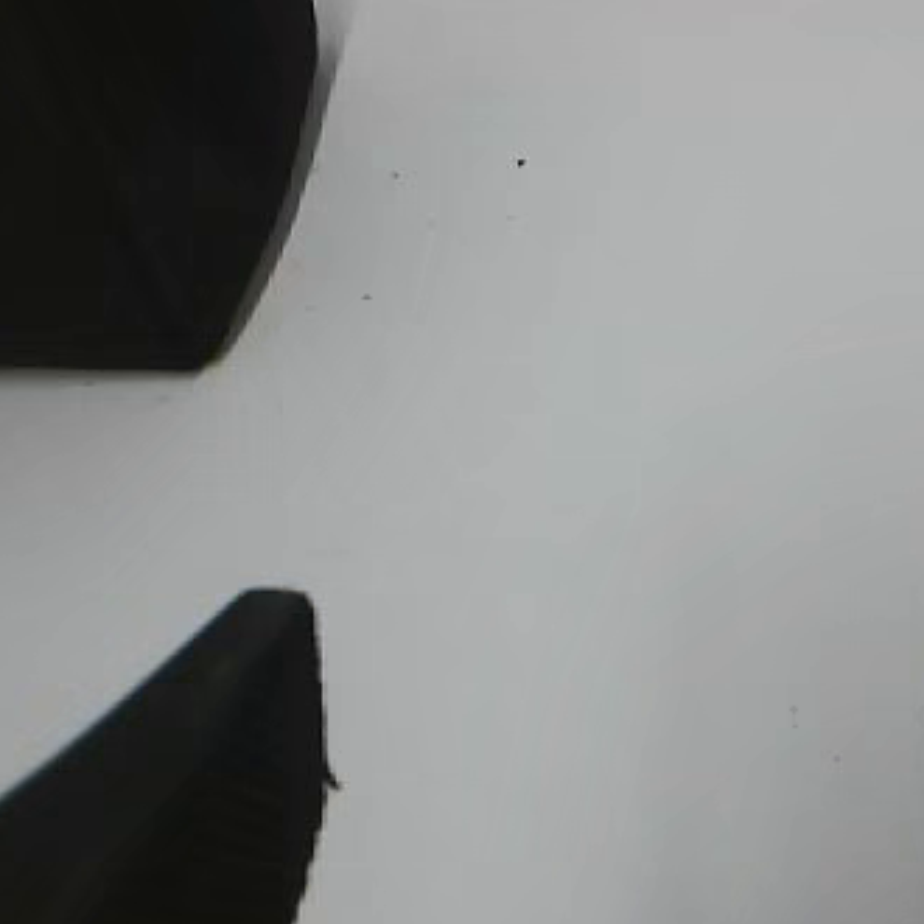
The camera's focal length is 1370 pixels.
Operator: Based on the wrist camera, what up or down move of the end effector aligns it with the black bag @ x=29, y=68? Report lengths in centimeters. A rough figure will do.
Robot: Up 1 cm
Operator: Would you say the black bag is left or right of the gripper?
Robot: Left
